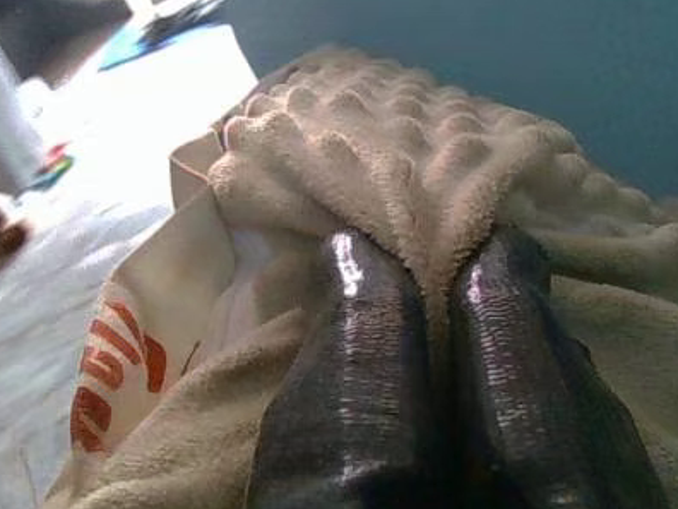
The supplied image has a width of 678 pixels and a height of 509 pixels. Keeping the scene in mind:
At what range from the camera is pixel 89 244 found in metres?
1.498

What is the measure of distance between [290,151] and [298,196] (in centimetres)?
1.0

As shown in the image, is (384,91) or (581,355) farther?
(384,91)

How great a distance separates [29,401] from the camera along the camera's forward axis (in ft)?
3.865

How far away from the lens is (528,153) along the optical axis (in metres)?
0.124

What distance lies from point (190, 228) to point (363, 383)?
83mm

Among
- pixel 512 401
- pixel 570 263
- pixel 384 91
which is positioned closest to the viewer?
pixel 512 401

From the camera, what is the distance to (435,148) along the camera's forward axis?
134 mm

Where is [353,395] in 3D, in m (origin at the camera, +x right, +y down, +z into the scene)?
(0.001, 0.012, 0.062)

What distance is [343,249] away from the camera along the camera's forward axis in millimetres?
89

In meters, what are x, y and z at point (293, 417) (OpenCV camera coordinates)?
(-0.004, 0.014, 0.063)

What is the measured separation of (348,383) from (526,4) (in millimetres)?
286

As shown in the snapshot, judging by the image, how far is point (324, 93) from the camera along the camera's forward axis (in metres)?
0.177

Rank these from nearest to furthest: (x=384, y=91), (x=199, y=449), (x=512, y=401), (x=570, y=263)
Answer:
(x=512, y=401) → (x=199, y=449) → (x=570, y=263) → (x=384, y=91)

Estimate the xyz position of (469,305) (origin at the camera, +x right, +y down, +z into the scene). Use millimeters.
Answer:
(14, 5, 74)

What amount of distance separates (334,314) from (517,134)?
2.95 inches

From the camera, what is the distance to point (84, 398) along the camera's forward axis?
12.5cm

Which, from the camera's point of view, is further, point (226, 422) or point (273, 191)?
point (273, 191)

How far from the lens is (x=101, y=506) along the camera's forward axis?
7.4cm

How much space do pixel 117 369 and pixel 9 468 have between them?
1.094m

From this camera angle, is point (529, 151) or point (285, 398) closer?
point (285, 398)

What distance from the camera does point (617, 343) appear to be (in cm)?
10.0

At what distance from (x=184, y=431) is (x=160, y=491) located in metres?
0.013
